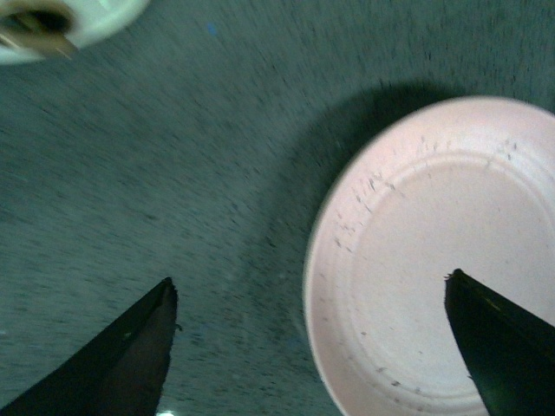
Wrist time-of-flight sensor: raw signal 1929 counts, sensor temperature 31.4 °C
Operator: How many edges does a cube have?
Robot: 12 edges
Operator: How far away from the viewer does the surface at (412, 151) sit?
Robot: 223 millimeters
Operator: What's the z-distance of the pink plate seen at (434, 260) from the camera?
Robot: 234 millimeters
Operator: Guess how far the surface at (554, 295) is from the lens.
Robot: 249 millimeters
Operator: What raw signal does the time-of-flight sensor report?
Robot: 1929 counts
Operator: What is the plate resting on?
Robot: a dark, speckled flat surface
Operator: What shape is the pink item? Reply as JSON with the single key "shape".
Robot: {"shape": "round"}
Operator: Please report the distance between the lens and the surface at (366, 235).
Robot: 225 millimeters
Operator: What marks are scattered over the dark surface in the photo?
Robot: small light specks and smudges
